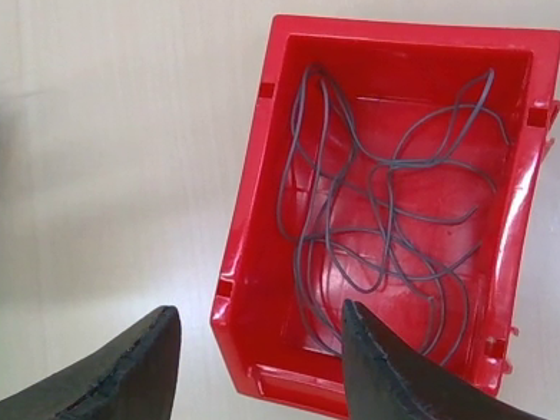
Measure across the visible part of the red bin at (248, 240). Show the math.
Real size ≈ 11.8 cm
Edges: (239, 185), (525, 239)
Apparent size = √((525 − 239)² + (239 − 185)²) = 291 px
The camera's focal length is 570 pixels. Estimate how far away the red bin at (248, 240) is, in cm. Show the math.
Depth = focal length × real size / apparent size = 570 × 11.8 / 291 = 23.1 cm
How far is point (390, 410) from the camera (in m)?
0.085
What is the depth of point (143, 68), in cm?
36.0
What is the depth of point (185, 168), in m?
0.346
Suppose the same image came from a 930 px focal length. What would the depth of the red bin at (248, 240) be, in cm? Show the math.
Depth = focal length × real size / apparent size = 930 × 11.8 / 291 = 37.7 cm
